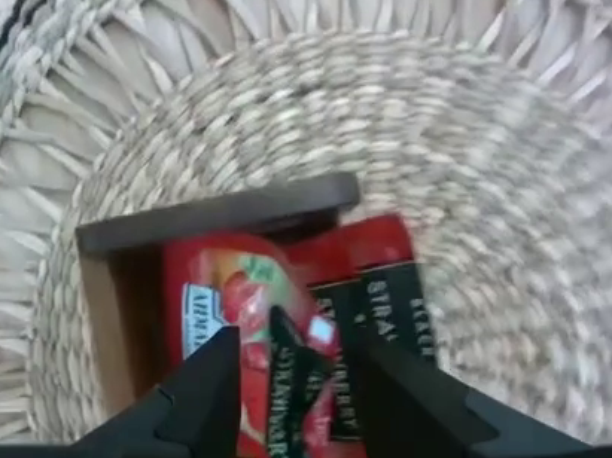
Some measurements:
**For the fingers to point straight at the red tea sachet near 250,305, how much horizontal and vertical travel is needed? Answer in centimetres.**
Left by 1.0 centimetres and up by 0.2 centimetres.

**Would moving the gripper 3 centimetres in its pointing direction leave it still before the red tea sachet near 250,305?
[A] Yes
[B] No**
[B] No

